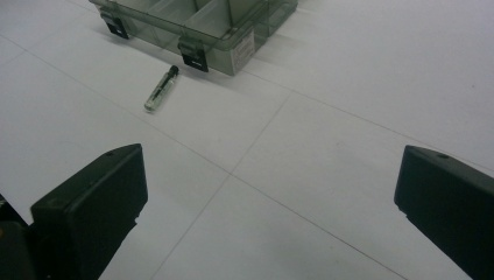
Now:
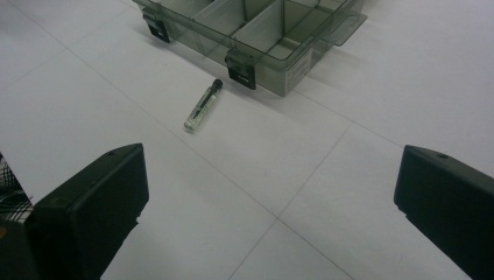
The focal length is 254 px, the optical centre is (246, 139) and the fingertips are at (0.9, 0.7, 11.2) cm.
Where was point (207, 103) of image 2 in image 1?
[165, 87]
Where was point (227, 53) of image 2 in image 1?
[179, 40]
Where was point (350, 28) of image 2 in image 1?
[284, 13]
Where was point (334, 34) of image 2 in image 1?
[272, 18]
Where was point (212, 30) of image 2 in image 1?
[164, 21]
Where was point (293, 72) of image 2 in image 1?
[238, 52]
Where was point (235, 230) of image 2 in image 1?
[194, 188]
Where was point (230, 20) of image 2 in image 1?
[182, 15]
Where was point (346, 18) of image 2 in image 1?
[280, 5]
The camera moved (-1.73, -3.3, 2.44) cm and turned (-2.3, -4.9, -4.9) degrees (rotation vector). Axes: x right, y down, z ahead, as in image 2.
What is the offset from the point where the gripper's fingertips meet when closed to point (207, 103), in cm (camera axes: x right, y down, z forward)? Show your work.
In image 1: (165, 87)
Lens distortion: small
With the camera's turn undone = (165, 87) rotated by (2.3, 4.9, 4.9) degrees = (193, 72)
Parallax in y = 72 − 103 = -31 px
Pixels from centre = 72 − 139 = -67 px
Depth = (focal length × move down − pixels from centre × move ahead) / parallax = (254 × (-3.3) − (-67) × 2.44) / (-31) = (-838.2 − (-163.48)) / (-31) = -674.72 / (-31) = 21.8 cm
Right of the camera = (x − centre x) × depth / focal length = (207 − 246) × 21.8 / 254 = -3.3 cm
Down from the camera = (y − centre y) × depth / focal length = (103 − 139) × 21.8 / 254 = -3.1 cm
From the fingertips = (right, down, depth) − fingertips = (-3.3, -3.1, 21.8) − (0.9, 0.7, 11.2) = (-4.2, -3.8, 10.6) cm
Between the fingers? no
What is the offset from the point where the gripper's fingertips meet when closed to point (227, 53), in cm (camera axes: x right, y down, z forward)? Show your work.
In image 1: (179, 40)
Lens distortion: small
With the camera's turn undone = (179, 40) rotated by (2.3, 4.9, 4.9) degrees = (210, 25)
Parallax in y = 25 − 53 = -28 px
Pixels from centre = 25 − 139 = -114 px
Depth = (focal length × move down − pixels from centre × move ahead) / parallax = (254 × (-3.3) − (-114) × 2.44) / (-28) = (-838.2 − (-278.16)) / (-28) = -560.04 / (-28) = 20.0 cm
Right of the camera = (x − centre x) × depth / focal length = (227 − 246) × 20.0 / 254 = -1.5 cm
Down from the camera = (y − centre y) × depth / focal length = (53 − 139) × 20.0 / 254 = -6.8 cm
From the fingertips = (right, down, depth) − fingertips = (-1.5, -6.8, 20.0) − (0.9, 0.7, 11.2) = (-2.4, -7.5, 8.8) cm
Between the fingers? no
